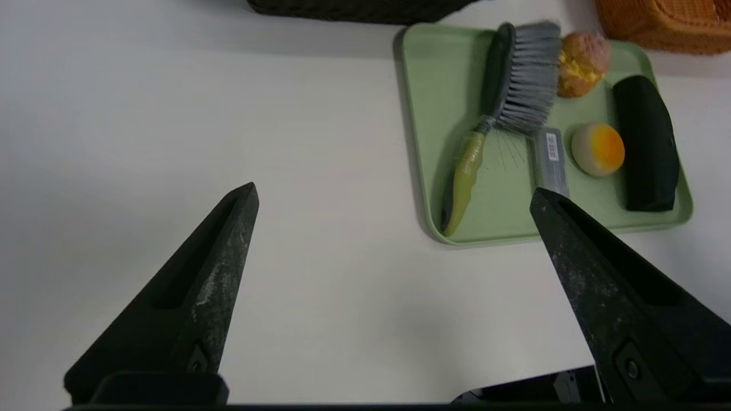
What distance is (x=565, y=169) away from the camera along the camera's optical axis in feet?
1.485

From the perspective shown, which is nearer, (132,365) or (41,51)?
(132,365)

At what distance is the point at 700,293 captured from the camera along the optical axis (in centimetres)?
46.0

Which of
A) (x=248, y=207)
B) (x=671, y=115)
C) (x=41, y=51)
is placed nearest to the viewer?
(x=248, y=207)

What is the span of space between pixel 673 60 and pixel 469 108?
37.6cm

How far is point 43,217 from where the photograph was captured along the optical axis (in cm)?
31.0

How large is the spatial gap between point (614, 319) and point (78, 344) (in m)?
0.367

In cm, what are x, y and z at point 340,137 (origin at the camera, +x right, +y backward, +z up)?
(-2.6, -39.2, 7.5)

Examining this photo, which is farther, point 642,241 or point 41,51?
point 642,241

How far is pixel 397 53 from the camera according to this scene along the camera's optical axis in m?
0.436

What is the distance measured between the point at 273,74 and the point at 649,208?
0.475 metres

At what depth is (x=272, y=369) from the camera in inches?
12.79

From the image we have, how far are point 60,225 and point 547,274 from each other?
18.97 inches

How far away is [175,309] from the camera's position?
0.246 feet

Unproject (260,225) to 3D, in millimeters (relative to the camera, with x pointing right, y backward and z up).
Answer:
(-100, -351, -17)

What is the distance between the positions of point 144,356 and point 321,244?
0.970 ft

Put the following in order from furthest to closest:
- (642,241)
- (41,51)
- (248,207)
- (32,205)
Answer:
(642,241), (41,51), (32,205), (248,207)

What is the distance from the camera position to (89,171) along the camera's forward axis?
0.326 meters

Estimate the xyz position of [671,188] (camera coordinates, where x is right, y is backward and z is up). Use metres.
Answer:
(0.374, -0.444, 0.024)

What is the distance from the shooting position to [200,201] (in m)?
0.343

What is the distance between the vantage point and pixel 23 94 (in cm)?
32.9

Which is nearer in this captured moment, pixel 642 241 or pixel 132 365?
pixel 132 365

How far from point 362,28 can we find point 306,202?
223 mm
